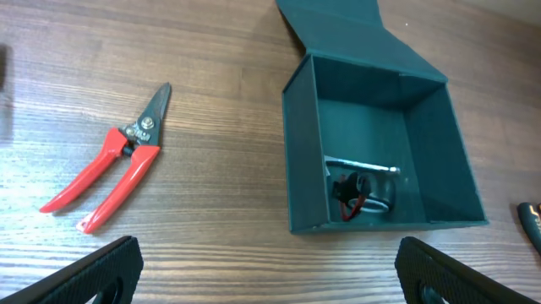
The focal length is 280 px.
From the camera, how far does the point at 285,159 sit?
32.8 centimetres

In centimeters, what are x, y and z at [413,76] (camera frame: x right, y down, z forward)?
(17.6, -9.4, 33.7)

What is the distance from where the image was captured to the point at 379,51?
35.6 cm

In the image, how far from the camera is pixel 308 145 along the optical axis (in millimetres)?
279

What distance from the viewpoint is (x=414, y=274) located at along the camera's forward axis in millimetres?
85

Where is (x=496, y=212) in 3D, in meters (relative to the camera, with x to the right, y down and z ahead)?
(0.341, 0.090, 0.410)

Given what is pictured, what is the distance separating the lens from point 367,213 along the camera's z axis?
1.109 ft

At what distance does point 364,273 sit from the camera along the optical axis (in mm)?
310

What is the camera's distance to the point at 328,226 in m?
0.24

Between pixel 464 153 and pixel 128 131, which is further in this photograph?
pixel 464 153

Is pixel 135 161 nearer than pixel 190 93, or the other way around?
pixel 135 161

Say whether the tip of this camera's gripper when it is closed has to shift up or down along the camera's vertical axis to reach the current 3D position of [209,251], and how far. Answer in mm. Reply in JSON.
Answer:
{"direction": "down", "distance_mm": 63}

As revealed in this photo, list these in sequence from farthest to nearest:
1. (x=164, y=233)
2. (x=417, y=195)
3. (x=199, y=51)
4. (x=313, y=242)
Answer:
(x=417, y=195)
(x=199, y=51)
(x=313, y=242)
(x=164, y=233)

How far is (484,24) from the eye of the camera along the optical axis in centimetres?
59.3

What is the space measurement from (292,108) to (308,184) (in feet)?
0.34

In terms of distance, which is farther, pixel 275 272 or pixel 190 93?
pixel 190 93

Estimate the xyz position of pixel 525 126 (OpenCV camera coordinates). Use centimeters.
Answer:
(47.7, -5.0, 50.9)

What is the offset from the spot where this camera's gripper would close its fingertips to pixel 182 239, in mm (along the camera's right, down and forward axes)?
(-85, 50, 169)

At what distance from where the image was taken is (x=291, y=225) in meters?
0.30

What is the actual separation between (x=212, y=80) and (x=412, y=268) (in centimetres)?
30.1

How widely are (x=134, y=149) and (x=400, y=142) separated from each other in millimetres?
344

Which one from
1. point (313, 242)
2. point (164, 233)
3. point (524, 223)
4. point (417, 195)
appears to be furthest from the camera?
point (524, 223)

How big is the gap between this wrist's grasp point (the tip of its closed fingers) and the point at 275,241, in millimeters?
205

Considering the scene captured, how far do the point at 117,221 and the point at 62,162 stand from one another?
76 mm

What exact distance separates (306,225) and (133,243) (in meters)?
0.20

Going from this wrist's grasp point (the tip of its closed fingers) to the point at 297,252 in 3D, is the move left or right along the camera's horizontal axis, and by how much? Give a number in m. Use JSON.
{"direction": "right", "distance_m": 0.029}

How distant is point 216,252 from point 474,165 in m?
0.41
